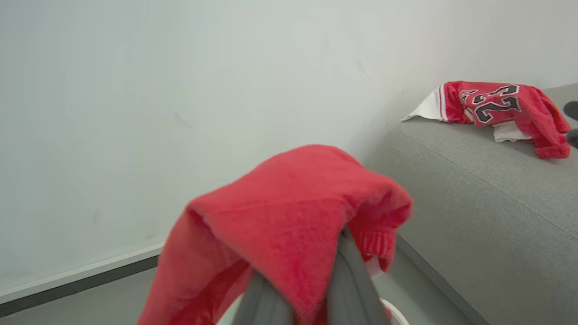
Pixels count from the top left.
> How far back from the lens is the spot at pixel 527,196 (centimetres)? A rough figure will do. Reply in plain English.
From where the picture was taken, the spot at pixel 527,196 is about 41cm away.
> Please tell me the depth of the spot at pixel 18,120 as seen from the camera. [centimetres] A rough figure will do. Reply in plain English.
The z-distance from the camera to the spot at pixel 18,120 is 44cm.
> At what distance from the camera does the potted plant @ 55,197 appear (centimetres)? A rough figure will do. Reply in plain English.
This image doesn't seem to have a potted plant in it.
> At which pixel can you see the sofa, and how far away, in centimetres?
502,211, 43cm
